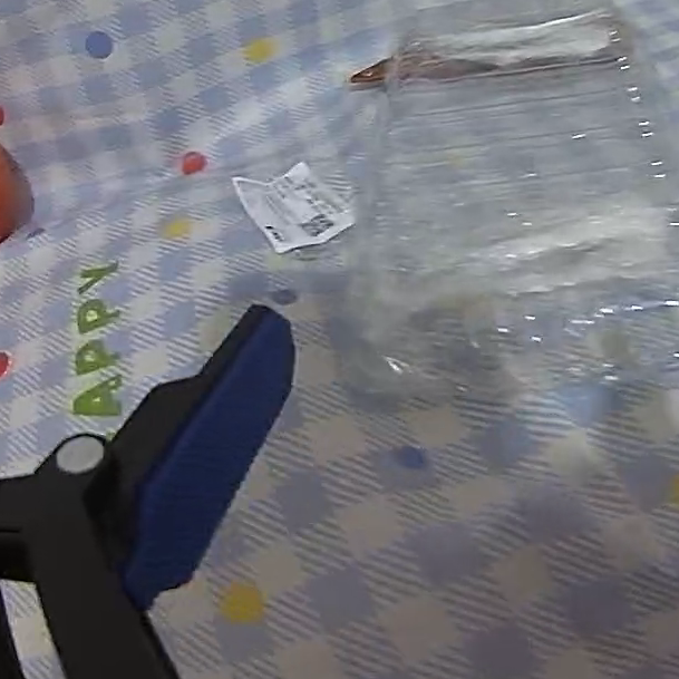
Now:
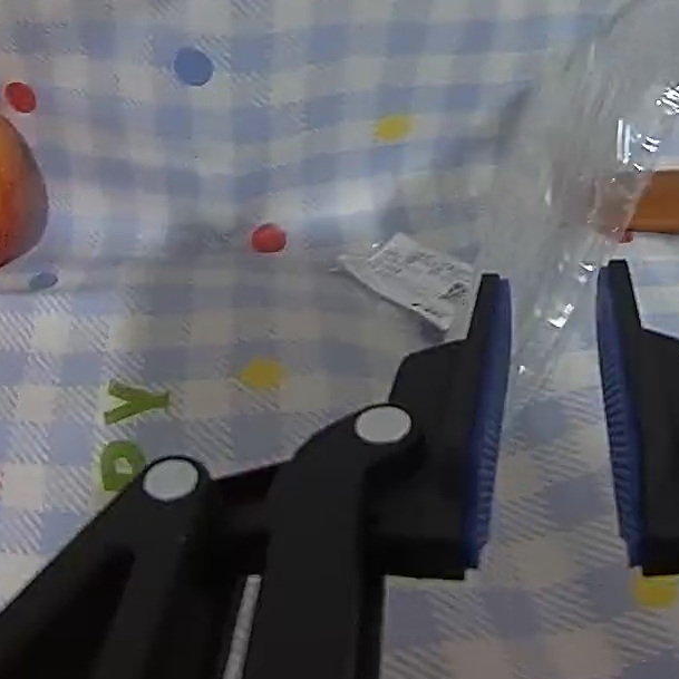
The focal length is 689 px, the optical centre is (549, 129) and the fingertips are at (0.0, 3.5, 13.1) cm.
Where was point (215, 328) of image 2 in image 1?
[146, 249]
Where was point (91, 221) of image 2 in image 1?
[64, 193]
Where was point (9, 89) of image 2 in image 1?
out of view
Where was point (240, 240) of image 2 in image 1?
[173, 169]
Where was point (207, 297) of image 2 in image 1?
[141, 225]
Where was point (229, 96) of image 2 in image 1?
[129, 56]
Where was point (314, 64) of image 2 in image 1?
[182, 15]
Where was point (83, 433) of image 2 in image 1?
[64, 335]
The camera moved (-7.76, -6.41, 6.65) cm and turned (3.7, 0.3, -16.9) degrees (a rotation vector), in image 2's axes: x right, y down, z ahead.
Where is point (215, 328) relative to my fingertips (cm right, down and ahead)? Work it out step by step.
Same point in image 1: (146, 249)
Lens distortion: too large to triangulate
Depth ≈ 20.3 cm
Right of the camera ≈ -11.1 cm
Down from the camera ≈ 6.6 cm
From the fingertips = (right, down, depth) − fingertips = (-11.1, 6.6, 20.3) − (0.0, 3.5, 13.1) = (-11.1, 3.1, 7.2) cm
Is that point where the fingertips would close? no
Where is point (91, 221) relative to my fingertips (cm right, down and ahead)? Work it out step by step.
Same point in image 1: (64, 193)
Lens distortion: too large to triangulate
Depth ≈ 24.4 cm
Right of the camera ≈ -19.5 cm
Down from the camera ≈ 3.9 cm
From the fingertips = (right, down, depth) − fingertips = (-19.5, 3.9, 24.4) − (0.0, 3.5, 13.1) = (-19.5, 0.4, 11.3) cm
Is that point where the fingertips would close? no
